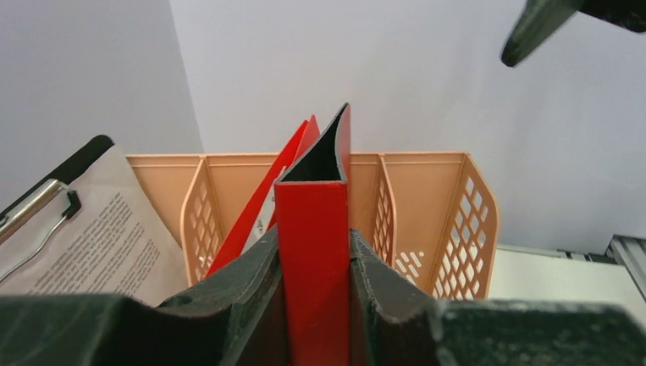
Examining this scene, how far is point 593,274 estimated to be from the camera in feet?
1.84

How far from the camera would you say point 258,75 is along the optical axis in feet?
1.92

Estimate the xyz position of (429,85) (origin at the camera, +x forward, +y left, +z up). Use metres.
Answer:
(0.538, -0.158, 0.144)

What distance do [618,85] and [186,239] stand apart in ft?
1.89

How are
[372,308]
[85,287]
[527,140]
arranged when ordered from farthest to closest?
[527,140] → [85,287] → [372,308]

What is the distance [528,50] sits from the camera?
0.15m

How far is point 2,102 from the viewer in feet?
1.07

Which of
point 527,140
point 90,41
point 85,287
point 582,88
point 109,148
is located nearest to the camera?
point 85,287

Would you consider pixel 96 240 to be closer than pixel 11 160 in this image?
Yes

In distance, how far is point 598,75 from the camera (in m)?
0.48

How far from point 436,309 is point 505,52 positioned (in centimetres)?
15.6

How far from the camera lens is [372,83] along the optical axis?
555 mm

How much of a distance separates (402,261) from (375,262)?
33.2 centimetres

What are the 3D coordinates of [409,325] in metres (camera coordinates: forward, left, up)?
(0.040, -0.010, -0.016)

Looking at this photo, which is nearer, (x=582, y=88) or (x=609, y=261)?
(x=582, y=88)

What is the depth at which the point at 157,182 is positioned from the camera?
1.131ft

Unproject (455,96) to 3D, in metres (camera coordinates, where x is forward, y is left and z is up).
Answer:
(0.540, -0.198, 0.129)

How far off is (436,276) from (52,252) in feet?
1.18

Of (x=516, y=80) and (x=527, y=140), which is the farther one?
(x=527, y=140)

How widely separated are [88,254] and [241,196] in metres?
0.13

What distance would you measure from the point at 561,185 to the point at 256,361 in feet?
2.14

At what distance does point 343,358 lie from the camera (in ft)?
0.35

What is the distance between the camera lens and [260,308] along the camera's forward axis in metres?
0.08
